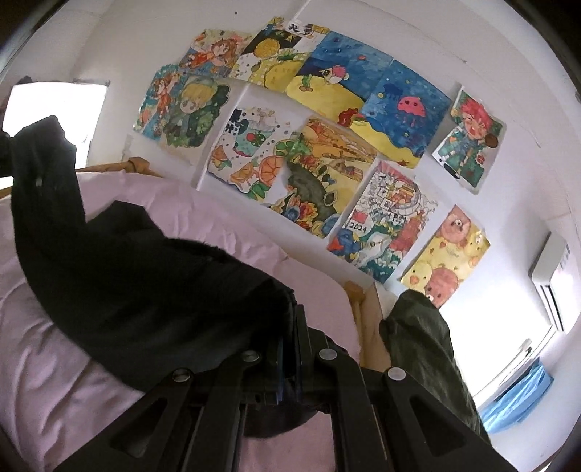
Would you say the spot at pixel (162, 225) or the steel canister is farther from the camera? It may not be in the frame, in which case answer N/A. N/A
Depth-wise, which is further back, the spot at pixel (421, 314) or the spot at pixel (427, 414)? spot at pixel (421, 314)
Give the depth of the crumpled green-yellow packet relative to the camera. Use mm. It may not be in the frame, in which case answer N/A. N/A
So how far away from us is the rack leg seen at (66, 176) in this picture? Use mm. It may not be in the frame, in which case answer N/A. N/A
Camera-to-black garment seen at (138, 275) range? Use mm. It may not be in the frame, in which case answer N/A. 102
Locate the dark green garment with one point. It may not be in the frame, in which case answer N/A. (425, 348)
